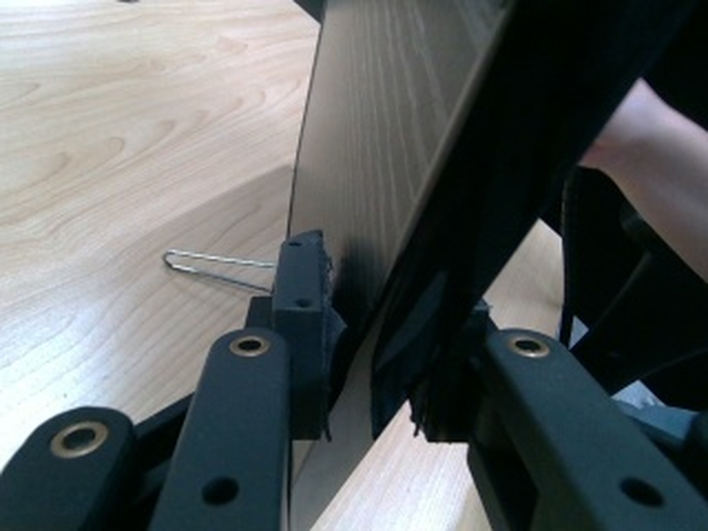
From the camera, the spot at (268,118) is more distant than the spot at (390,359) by 339 mm.
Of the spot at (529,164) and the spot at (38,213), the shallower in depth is the spot at (529,164).
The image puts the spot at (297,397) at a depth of 84 mm.
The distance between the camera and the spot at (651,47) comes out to 47 mm.
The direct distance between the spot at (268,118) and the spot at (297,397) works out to 376 mm.
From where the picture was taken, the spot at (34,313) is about 219 mm away.
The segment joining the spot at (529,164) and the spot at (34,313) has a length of 241 mm.
